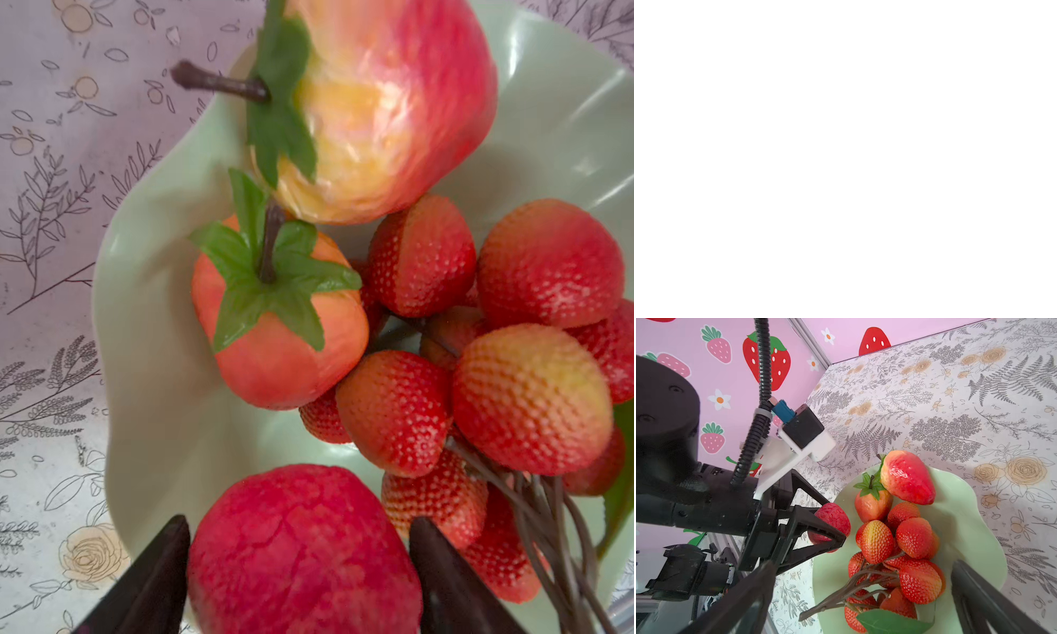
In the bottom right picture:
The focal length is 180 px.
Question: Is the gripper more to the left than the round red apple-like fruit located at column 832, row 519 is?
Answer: no

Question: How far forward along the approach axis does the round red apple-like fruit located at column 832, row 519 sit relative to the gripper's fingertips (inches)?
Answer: 4in

